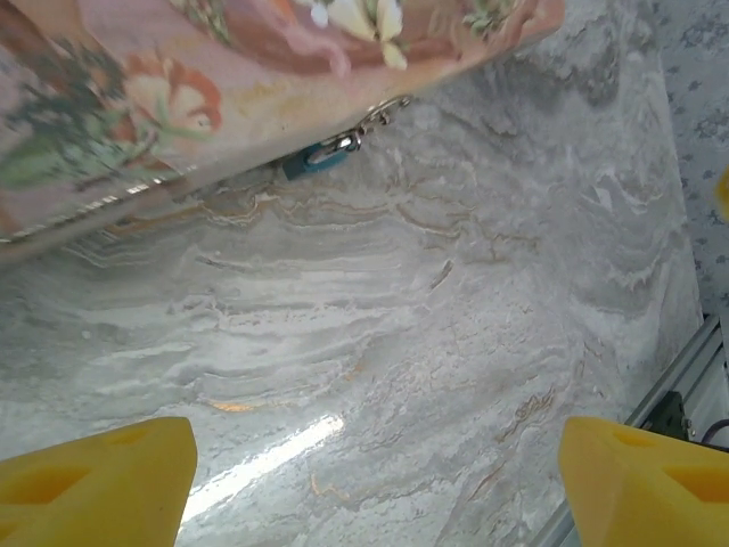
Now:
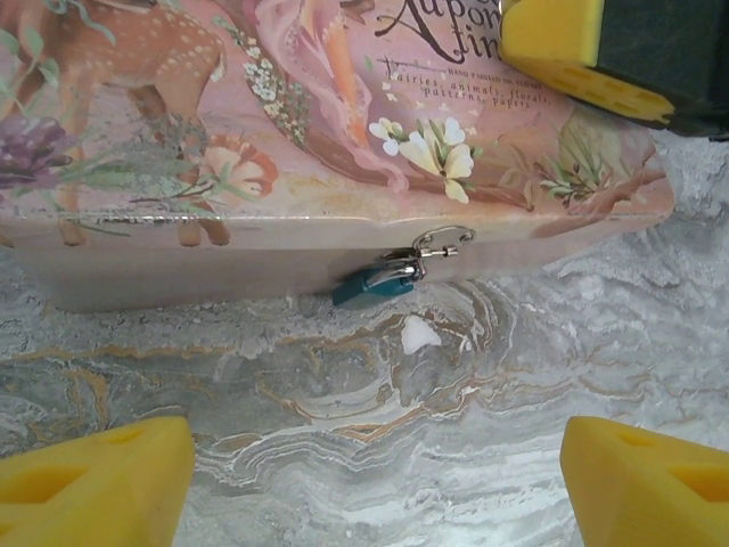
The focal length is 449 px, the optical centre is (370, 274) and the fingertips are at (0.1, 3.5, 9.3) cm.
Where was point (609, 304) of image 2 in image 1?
[443, 139]
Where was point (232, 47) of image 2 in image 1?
out of view
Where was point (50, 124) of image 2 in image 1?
out of view
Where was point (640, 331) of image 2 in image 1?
[469, 172]
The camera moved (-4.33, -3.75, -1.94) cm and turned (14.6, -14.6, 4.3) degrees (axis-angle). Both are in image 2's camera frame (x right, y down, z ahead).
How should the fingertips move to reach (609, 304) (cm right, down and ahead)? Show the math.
Same point in image 1: (443, 139)
Lens distortion: small
With the camera's turn undone = (443, 139) rotated by (-14.6, 14.6, -4.3) degrees = (556, 243)
Parallax in y = 243 - 304 = -61 px
Pixels from centre = 243 - 274 = -31 px
Depth = (focal length * move down - pixels from centre * move ahead) / parallax = (449 * (-3.75) - (-31) * (-1.94)) / (-61) = (-1683.75 - 60.14) / (-61) = -1743.89 / (-61) = 28.6 cm
Right of the camera ≈ 15.5 cm
Down from the camera ≈ 2.0 cm
Offset = (right, down, depth) - fingertips = (15.5, 2.0, 28.6) - (0.1, 3.5, 9.3) = (15.4, -1.5, 19.3) cm
Between the fingers? no
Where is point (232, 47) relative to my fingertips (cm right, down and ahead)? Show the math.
Same point in image 1: out of view, so can't triangulate
Estimated depth ≈ 12.1 cm
Right of the camera = (x - centre x) * depth / focal length = (232 - 370) * 12.1 / 449 = -3.7 cm
Down from the camera = (y - centre y) * depth / focal length = (47 - 274) * 12.1 / 449 = -6.1 cm
Offset = (right, down, depth) - fingertips = (-3.7, -6.1, 12.1) - (0.1, 3.5, 9.3) = (-3.8, -9.6, 2.8) cm
Between the fingers? no
